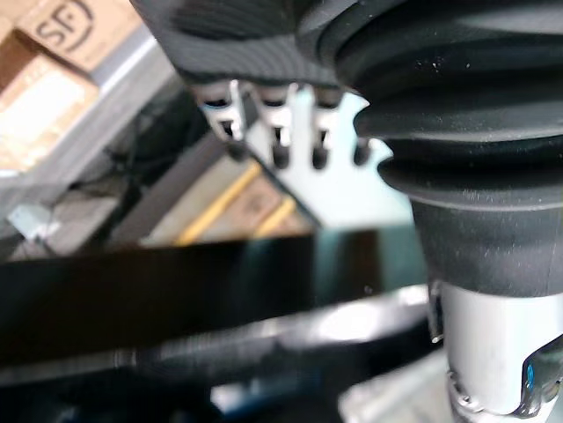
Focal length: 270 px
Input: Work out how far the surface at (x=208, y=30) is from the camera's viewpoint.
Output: Around 10 cm.
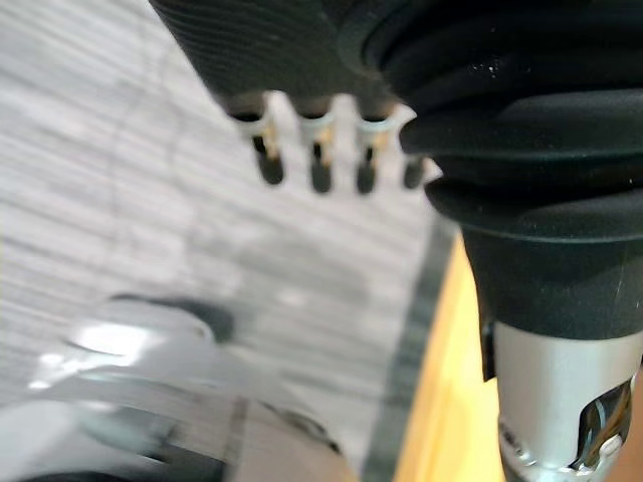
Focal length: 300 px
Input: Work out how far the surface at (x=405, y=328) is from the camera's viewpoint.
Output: Around 65 cm.
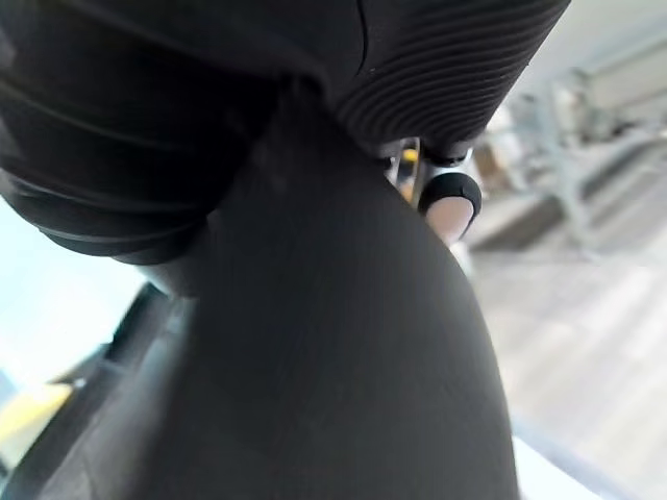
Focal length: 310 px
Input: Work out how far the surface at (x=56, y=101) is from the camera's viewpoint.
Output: Around 4 cm.
